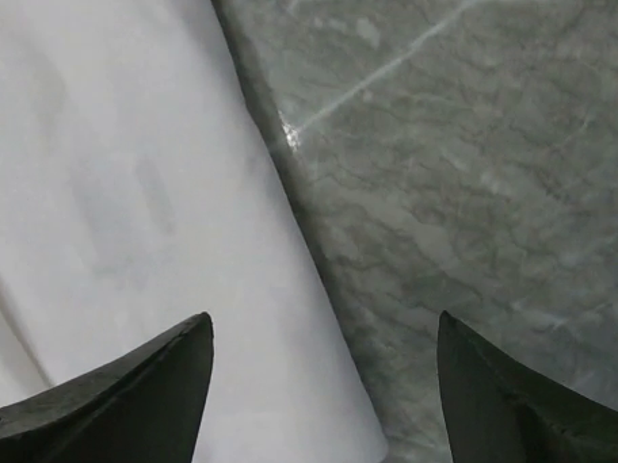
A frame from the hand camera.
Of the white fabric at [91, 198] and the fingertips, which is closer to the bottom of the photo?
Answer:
the fingertips
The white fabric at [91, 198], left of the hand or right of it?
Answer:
left
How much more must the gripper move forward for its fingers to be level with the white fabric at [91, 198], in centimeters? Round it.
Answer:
7
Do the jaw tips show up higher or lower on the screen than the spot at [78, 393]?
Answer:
higher
